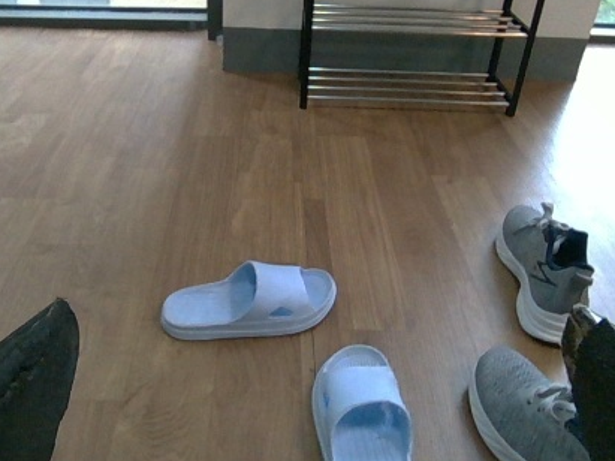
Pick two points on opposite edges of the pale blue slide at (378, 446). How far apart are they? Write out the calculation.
Actual size ≈ 9.2 cm
Edge pixels: (323, 458), (411, 440)
Size in the image = sqrt((411 - 323)^2 + (458 - 440)^2) = 90 px
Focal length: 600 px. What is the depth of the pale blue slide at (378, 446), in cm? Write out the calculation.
Depth = focal length * actual size / size in the image = 600 * 9.2 / 90 = 61.3 cm
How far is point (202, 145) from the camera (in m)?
1.20
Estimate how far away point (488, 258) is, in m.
0.91
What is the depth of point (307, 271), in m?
0.83
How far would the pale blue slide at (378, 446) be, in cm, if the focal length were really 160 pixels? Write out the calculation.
Depth = focal length * actual size / size in the image = 160 * 9.2 / 90 = 16.4 cm
